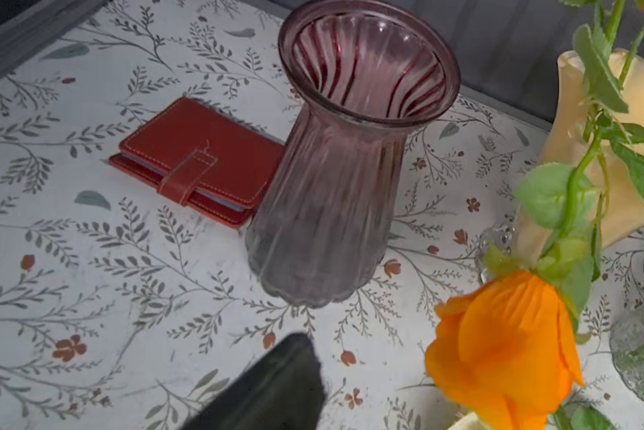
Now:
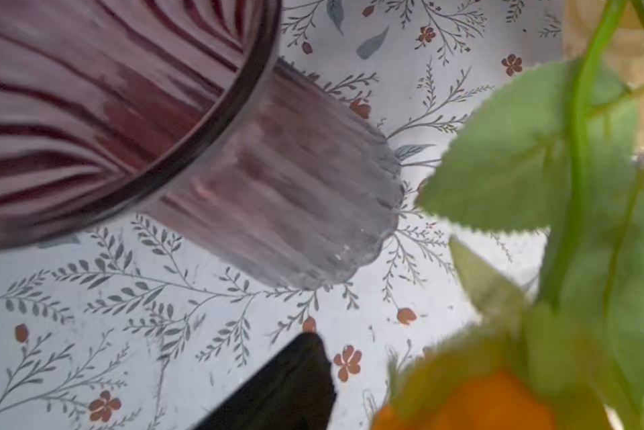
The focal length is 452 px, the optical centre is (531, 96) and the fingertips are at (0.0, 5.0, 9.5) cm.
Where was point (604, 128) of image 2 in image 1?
[581, 197]
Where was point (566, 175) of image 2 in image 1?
[563, 208]
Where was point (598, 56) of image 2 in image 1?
[583, 169]
